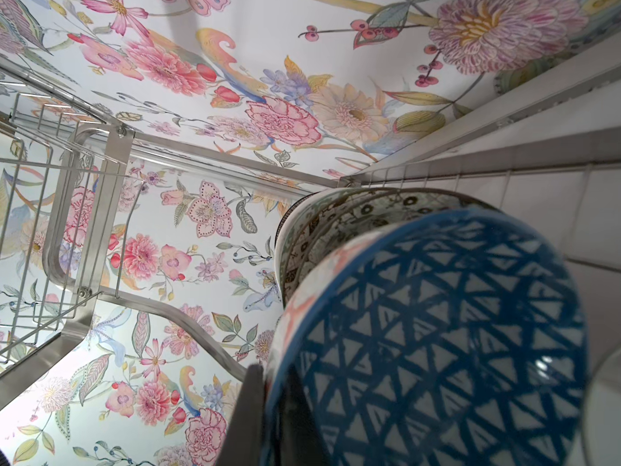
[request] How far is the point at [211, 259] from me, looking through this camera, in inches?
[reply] 35.4 inches
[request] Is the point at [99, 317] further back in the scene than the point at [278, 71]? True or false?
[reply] True
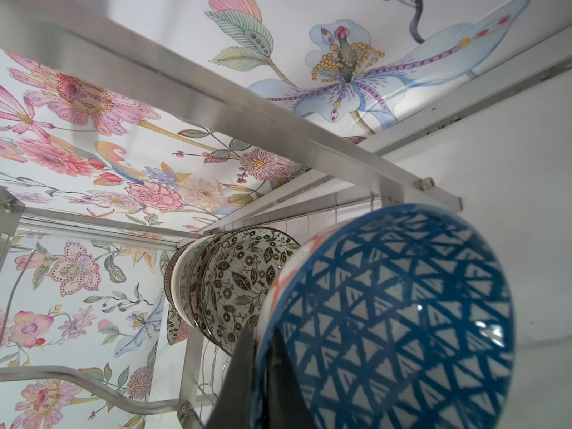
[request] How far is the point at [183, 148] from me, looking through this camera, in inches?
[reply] 14.1 inches
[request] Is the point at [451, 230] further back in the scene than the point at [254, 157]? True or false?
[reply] False
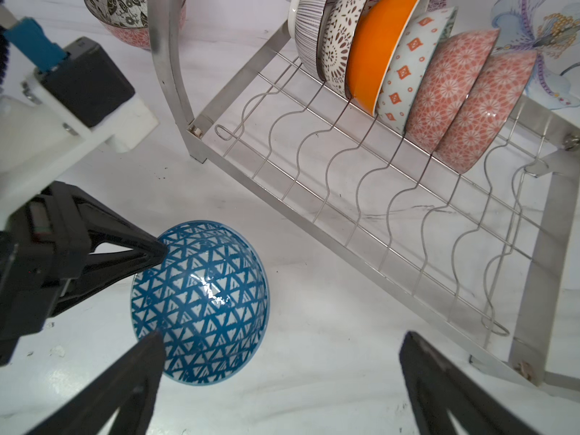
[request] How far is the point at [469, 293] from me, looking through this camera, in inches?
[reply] 11.6 inches
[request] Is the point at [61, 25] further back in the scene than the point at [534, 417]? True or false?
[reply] True
